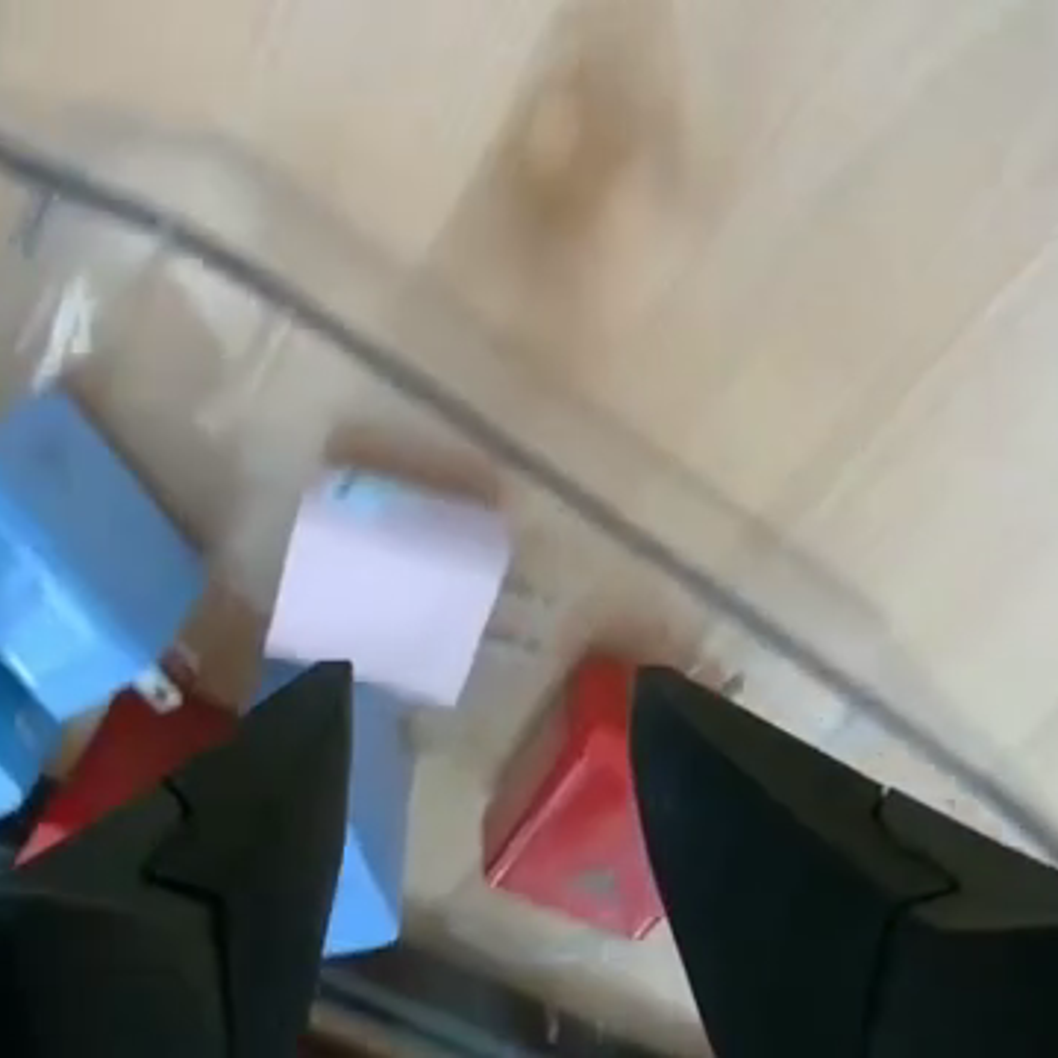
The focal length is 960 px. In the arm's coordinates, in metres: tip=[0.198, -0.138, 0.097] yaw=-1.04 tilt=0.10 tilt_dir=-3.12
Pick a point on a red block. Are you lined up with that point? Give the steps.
Red block: at (562, 841)
Going straight down, the gripper lands at: (472, 419)
Error right in the image ≈ 0.024 m
Error up in the image ≈ -0.094 m
Image right, in the arm's axes = (cos(yaw), sin(yaw)) = (cos(-1.04), sin(-1.04)) = (0.506, -0.862)
Image up, in the arm's axes = (-sin(yaw), cos(yaw)) = (0.862, 0.506)
Move = error right × image right + error up × image up = 0.024 × (0.506, -0.862) + (-0.094) × (0.862, 0.506) = (-0.069, -0.068) m
New position = tip + move = (0.198, -0.138) + (-0.069, -0.068) = (0.129, -0.206) m
Distance to move = √((-0.069)² + (-0.068)²) = 0.097 m
Lined up (within 0.02 m)? 0.097 ≥ 0.02, so no
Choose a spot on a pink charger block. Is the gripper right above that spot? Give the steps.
Pink charger block: at (401, 548)
Going straight down, the gripper lands at: (472, 419)
Error right in the image ≈ -0.014 m
Error up in the image ≈ -0.018 m
Image right, in the arm's axes = (cos(yaw), sin(yaw)) = (cos(-1.04), sin(-1.04)) = (0.506, -0.862)
Image up, in the arm's axes = (-sin(yaw), cos(yaw)) = (0.862, 0.506)
Move = error right × image right + error up × image up = -0.014 × (0.506, -0.862) + (-0.018) × (0.862, 0.506) = (-0.023, 0.003) m
New position = tip + move = (0.198, -0.138) + (-0.023, 0.003) = (0.175, -0.135) m
Distance to move = √((-0.023)² + 0.003²) = 0.023 m
Lined up (within 0.02 m)? 0.023 ≥ 0.02, so no
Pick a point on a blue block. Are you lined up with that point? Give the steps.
Blue block: at (27, 527)
Going straight down, the gripper lands at: (472, 419)
Error right in the image ≈ -0.083 m
Error up in the image ≈ -0.008 m
Image right, in the arm's axes = (cos(yaw), sin(yaw)) = (cos(-1.04), sin(-1.04)) = (0.506, -0.862)
Image up, in the arm's axes = (-sin(yaw), cos(yaw)) = (0.862, 0.506)
Move = error right × image right + error up × image up = -0.083 × (0.506, -0.862) + (-0.008) × (0.862, 0.506) = (-0.049, 0.067) m
New position = tip + move = (0.198, -0.138) + (-0.049, 0.067) = (0.149, -0.071) m
Distance to move = √((-0.049)² + 0.067²) = 0.083 m
Lined up (within 0.02 m)? 0.083 ≥ 0.02, so no
